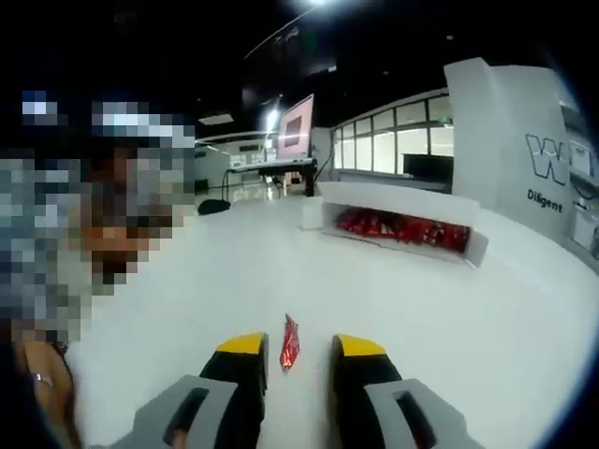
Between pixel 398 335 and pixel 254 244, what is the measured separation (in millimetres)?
232

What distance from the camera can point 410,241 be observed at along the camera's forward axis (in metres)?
0.269

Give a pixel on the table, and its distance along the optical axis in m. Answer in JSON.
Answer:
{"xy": [440, 309], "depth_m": 0.139}

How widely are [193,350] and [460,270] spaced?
29.6 cm

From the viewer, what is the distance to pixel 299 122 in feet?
2.067

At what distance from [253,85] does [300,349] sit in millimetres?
1003

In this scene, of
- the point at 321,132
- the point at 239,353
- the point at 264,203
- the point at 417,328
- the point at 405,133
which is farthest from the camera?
the point at 321,132

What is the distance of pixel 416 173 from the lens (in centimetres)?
283.9

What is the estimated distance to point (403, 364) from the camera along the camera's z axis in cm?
9.7

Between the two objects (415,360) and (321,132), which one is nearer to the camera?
(415,360)

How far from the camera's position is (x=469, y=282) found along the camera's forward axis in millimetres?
165

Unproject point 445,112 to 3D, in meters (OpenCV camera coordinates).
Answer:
(2.376, -2.136, 2.076)

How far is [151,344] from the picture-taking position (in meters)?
0.106

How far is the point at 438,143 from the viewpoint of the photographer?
2.461 metres

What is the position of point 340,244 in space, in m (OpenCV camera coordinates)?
(0.056, 0.005, 0.284)

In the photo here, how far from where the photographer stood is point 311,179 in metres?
0.819

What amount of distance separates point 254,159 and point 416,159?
3.678 meters
